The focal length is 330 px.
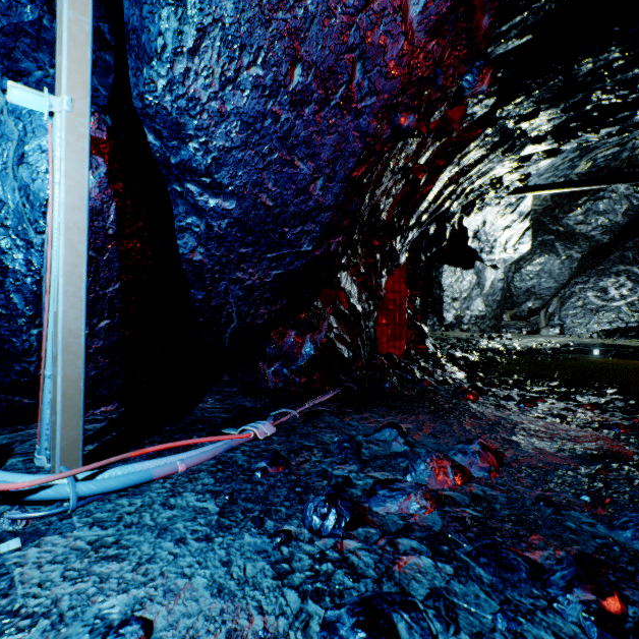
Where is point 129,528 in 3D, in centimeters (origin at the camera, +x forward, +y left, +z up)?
(136, 80, -88)

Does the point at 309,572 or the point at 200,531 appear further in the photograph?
the point at 200,531

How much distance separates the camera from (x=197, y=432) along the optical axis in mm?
2543

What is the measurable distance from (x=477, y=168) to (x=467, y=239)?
18.5ft

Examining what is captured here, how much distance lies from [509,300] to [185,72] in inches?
633

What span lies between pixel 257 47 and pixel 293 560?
249 centimetres

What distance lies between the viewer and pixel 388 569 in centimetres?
115

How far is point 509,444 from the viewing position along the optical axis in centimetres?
231

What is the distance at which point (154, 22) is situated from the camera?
5.57ft

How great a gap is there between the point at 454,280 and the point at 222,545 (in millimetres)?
13608

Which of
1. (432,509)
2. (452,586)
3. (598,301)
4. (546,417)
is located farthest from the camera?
(598,301)

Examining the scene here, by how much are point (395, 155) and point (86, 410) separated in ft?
11.1

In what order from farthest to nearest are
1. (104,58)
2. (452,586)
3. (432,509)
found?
(104,58), (432,509), (452,586)

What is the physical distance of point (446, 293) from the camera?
524 inches

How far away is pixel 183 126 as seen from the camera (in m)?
2.04

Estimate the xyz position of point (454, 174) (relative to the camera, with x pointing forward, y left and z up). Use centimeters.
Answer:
(434, -179, 192)

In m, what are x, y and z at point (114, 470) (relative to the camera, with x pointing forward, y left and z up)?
(1.75, 1.10, -0.81)

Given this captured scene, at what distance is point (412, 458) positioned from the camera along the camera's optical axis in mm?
1877

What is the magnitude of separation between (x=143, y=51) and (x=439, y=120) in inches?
84.1

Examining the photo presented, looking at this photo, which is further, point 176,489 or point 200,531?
point 176,489

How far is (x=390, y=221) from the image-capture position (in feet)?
14.1

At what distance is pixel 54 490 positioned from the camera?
152cm
